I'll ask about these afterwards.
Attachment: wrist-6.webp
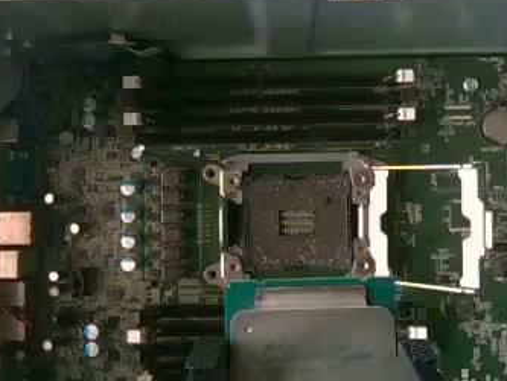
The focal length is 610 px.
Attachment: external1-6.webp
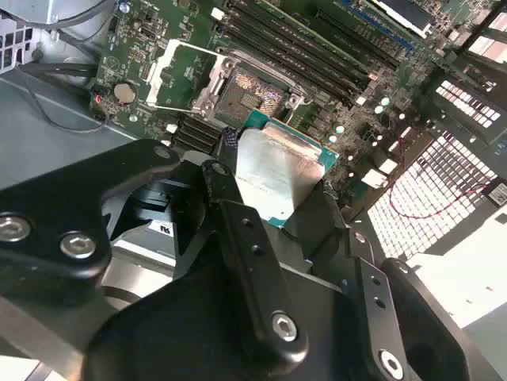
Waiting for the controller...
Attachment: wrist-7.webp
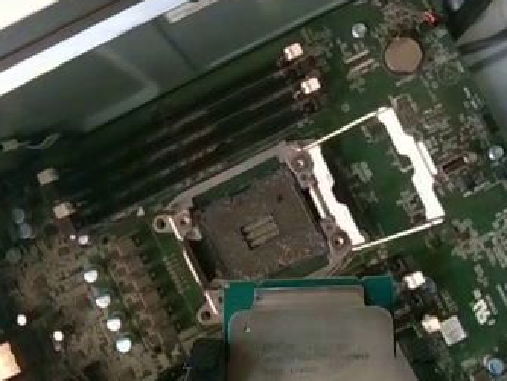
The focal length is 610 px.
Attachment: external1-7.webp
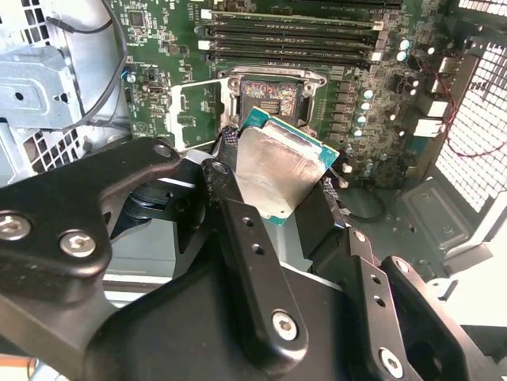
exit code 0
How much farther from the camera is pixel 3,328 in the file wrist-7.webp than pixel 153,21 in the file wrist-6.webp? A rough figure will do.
61mm
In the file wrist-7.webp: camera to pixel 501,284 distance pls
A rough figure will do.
329mm
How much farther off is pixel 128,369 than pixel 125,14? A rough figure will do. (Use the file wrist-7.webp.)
154mm
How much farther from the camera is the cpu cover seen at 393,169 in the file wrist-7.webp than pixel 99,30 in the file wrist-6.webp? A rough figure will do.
44mm
